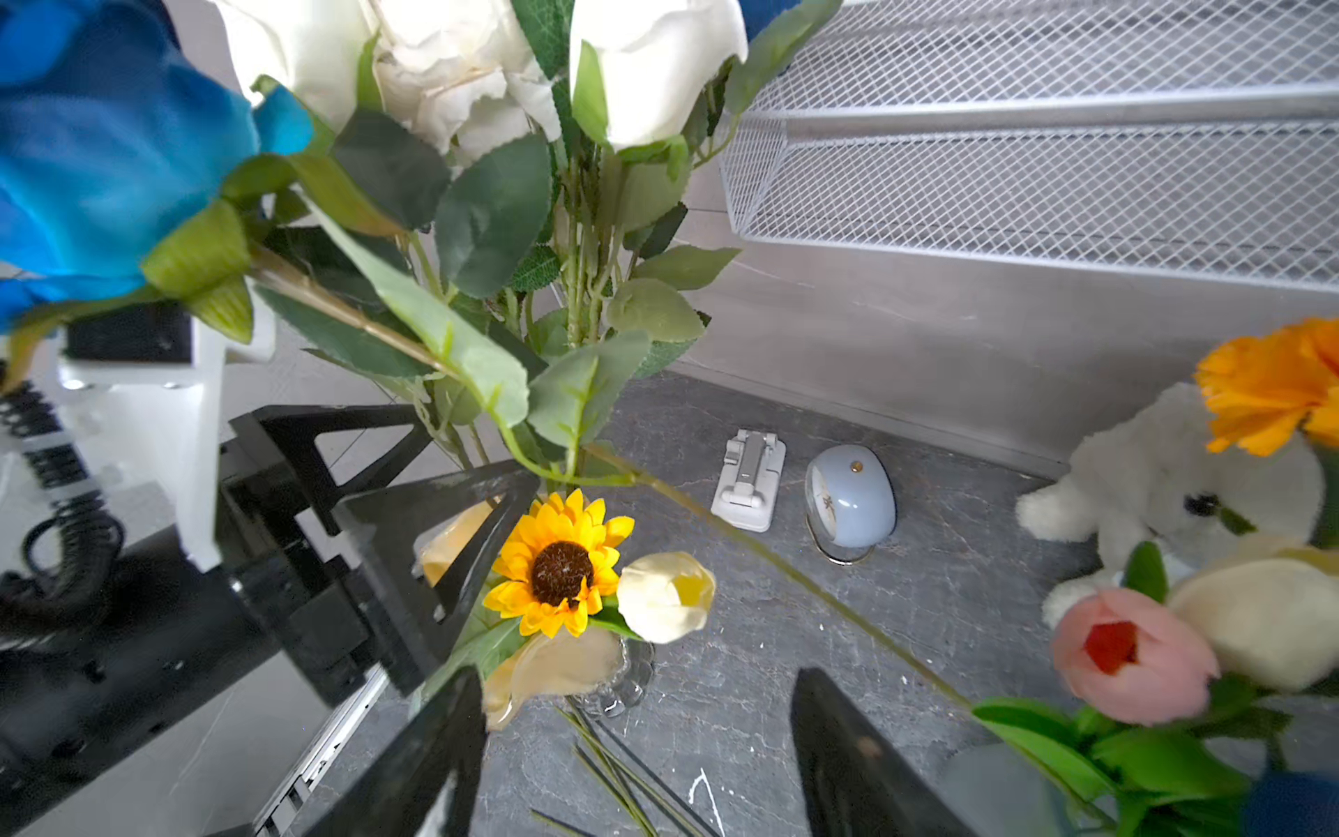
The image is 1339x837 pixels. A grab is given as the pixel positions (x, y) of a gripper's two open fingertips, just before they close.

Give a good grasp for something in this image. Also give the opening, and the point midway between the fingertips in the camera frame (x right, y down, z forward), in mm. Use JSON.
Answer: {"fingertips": [[799, 476], [905, 497]], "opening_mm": 90, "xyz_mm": [189, 57, 431]}

